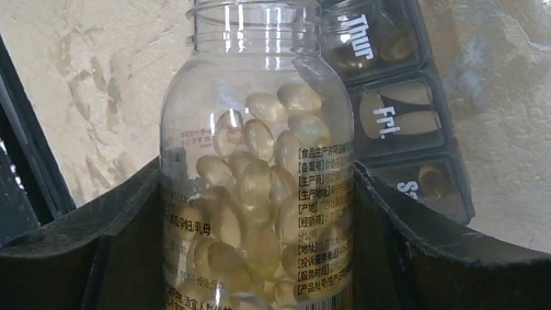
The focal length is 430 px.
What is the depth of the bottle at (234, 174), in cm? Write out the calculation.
Physical size ≈ 4.7 cm
Opposite edges: (162, 174), (351, 174)
Size in pixels = 351 - 162 = 189 px
Depth = focal length × physical size / size in pixels = 430 × 4.7 / 189 = 10.7 cm
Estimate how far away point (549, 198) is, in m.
0.151
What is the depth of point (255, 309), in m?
0.095
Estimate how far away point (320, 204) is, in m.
0.100
